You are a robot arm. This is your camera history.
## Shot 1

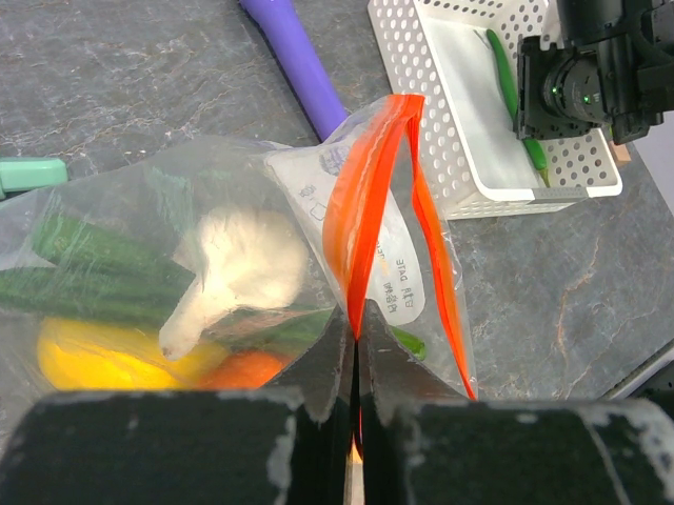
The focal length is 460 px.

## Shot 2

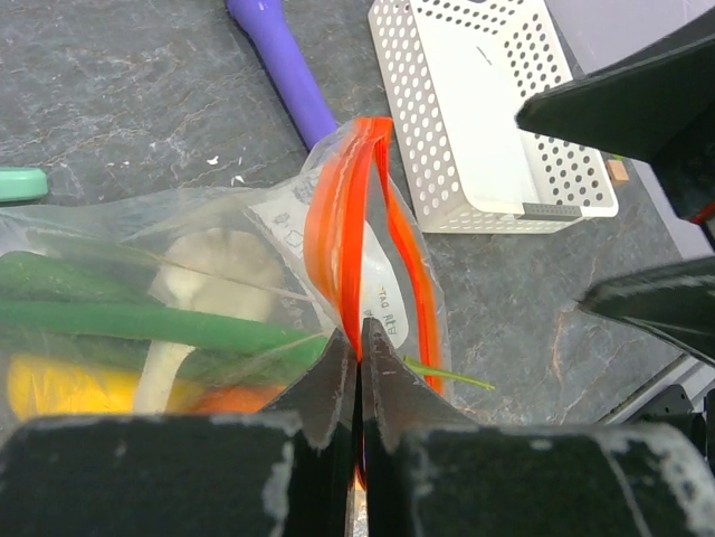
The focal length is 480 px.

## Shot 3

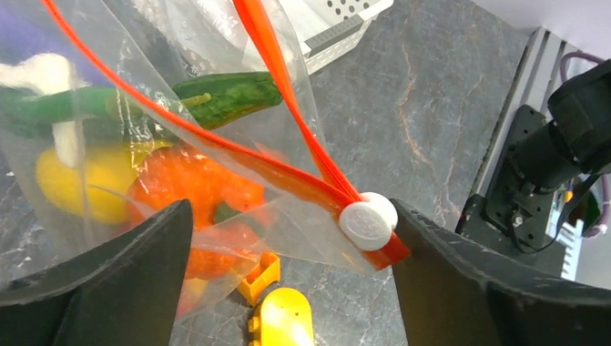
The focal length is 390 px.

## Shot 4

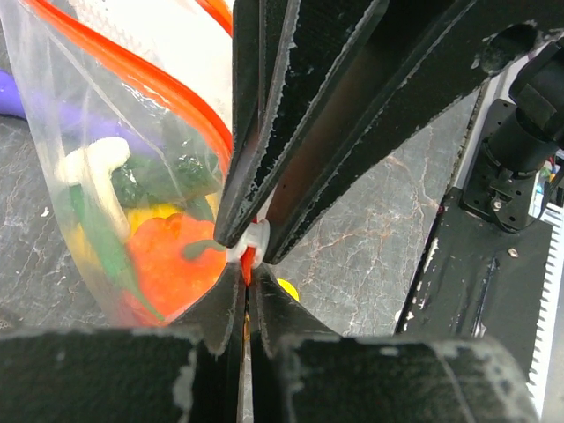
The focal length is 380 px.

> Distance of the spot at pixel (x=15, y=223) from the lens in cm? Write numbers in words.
Thirty-five centimetres
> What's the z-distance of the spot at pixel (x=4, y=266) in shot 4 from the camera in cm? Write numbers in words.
Thirty-three centimetres
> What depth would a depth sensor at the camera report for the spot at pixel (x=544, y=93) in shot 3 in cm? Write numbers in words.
Fifty-six centimetres
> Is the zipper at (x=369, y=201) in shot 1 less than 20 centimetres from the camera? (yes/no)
Yes
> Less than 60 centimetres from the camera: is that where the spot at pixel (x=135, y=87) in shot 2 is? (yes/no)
Yes
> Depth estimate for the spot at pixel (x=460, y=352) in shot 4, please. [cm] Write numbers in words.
Three centimetres
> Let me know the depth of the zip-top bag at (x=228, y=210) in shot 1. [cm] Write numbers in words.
Twenty-four centimetres
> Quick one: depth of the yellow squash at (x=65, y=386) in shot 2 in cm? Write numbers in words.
Twenty-five centimetres
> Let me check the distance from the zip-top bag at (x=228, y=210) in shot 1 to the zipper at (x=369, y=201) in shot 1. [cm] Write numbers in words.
Thirteen centimetres
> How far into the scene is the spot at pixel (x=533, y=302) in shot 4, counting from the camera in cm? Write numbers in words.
Thirty-nine centimetres
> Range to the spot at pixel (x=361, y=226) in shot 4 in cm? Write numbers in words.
Forty-one centimetres
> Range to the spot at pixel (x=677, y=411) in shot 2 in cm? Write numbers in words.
Fifty-four centimetres
